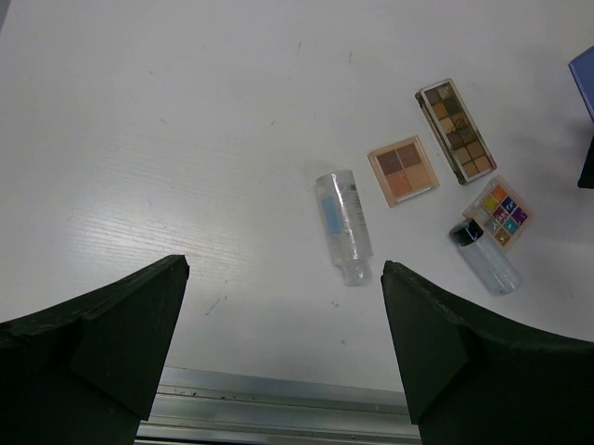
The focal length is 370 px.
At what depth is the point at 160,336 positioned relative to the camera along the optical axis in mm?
124

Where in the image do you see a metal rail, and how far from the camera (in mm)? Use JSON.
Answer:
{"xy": [279, 400], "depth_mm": 368}

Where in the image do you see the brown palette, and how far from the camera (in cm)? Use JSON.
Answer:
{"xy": [455, 130], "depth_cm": 44.9}

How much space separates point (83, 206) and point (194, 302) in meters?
0.146

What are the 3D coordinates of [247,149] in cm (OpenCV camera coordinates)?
(-5.4, -8.3, 39.9)

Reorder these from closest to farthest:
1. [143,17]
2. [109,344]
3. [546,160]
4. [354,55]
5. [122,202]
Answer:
[109,344]
[122,202]
[143,17]
[354,55]
[546,160]

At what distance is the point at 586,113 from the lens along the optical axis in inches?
19.72

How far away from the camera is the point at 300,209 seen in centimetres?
40.0

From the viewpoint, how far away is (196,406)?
35.2 cm

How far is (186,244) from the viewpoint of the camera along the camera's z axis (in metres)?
0.371

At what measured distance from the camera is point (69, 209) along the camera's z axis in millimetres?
355

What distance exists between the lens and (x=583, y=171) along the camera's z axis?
0.335 meters

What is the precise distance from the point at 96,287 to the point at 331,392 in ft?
0.849

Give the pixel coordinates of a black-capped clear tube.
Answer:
(487, 257)

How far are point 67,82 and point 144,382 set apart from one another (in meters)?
0.378

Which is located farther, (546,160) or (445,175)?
(546,160)

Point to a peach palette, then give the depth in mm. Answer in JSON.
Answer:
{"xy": [404, 171], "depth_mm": 426}

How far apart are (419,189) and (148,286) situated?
0.370m

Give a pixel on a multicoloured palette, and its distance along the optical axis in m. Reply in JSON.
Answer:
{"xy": [501, 211], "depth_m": 0.447}

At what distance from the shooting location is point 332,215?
37.6 cm

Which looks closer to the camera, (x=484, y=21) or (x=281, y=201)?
(x=281, y=201)

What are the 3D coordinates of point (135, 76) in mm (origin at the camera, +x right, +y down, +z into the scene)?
(-173, -160, 388)
